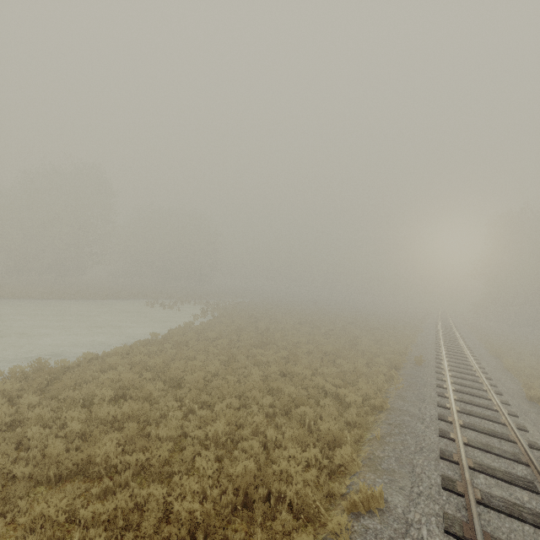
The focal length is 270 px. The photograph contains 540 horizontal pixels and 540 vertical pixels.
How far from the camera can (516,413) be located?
33.1ft

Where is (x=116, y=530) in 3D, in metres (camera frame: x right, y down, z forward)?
(-2.63, 4.47, 4.63)

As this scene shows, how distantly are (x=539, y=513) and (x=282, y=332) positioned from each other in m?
15.6

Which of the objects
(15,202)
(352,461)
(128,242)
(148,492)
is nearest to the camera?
(148,492)

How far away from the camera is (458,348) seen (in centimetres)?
2161

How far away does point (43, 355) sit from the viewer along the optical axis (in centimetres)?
1325

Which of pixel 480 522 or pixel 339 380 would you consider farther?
pixel 339 380

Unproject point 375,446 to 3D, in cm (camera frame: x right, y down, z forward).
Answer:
(289, 483, 738)

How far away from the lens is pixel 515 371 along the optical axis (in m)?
16.9

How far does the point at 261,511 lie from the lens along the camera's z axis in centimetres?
497

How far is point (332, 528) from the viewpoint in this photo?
4539 millimetres

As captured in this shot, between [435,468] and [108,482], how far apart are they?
725 centimetres

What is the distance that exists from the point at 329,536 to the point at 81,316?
84.1 feet

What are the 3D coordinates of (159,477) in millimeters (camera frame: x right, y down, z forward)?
(-2378, 4474, 5832)

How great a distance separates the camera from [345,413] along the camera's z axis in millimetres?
9406

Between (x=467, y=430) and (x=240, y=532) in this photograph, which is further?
(x=467, y=430)

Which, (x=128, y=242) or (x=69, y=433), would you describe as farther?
(x=128, y=242)

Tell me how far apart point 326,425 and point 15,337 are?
18.7m

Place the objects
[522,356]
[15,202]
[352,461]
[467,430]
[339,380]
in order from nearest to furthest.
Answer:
[352,461] < [467,430] < [339,380] < [522,356] < [15,202]

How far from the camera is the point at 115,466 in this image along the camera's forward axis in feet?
20.1

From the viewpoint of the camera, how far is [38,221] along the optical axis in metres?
34.5
